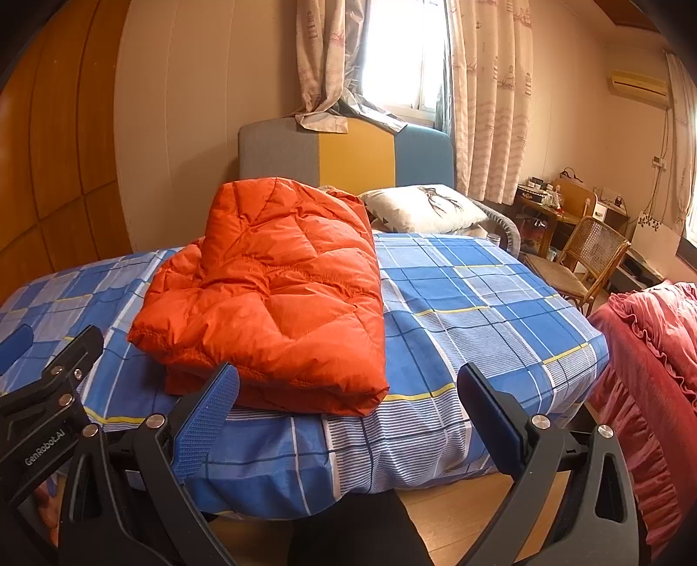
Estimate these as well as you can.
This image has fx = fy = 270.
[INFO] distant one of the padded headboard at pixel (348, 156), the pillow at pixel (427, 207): the padded headboard
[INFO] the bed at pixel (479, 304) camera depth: 47.4 cm
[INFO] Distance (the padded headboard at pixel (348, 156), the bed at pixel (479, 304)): 100.0 cm
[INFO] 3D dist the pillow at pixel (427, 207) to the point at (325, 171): 50.9 cm
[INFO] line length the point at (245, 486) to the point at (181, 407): 20.8 cm
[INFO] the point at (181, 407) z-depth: 7.3 cm
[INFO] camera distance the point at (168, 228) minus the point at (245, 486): 119.6 cm
